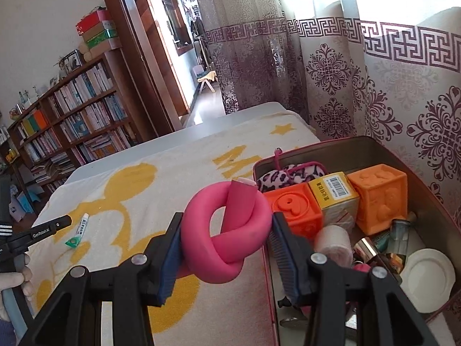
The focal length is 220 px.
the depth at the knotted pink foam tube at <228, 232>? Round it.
~10 centimeters
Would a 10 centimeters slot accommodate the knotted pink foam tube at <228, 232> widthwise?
Yep
